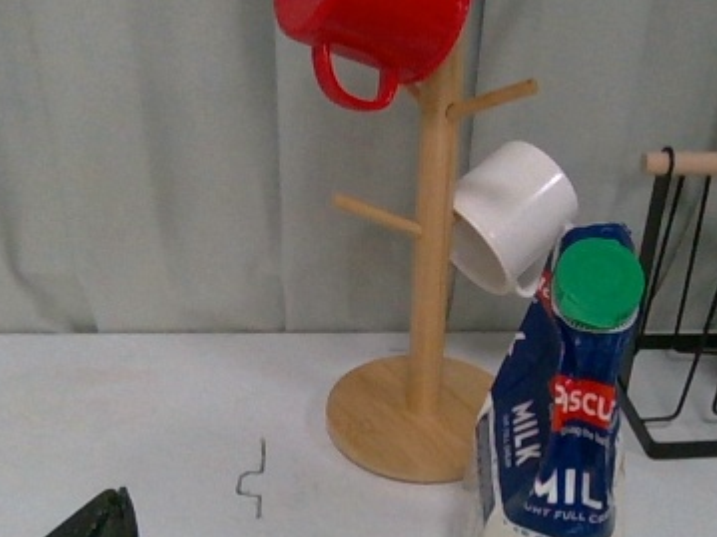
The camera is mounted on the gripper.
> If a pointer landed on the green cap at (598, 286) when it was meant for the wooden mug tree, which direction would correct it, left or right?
left
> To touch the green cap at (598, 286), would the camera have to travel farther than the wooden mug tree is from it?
no
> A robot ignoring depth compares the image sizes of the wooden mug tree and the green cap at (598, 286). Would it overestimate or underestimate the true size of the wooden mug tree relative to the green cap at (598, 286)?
underestimate
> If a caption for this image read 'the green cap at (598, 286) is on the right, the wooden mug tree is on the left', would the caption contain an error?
no
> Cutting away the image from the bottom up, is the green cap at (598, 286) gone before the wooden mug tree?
no
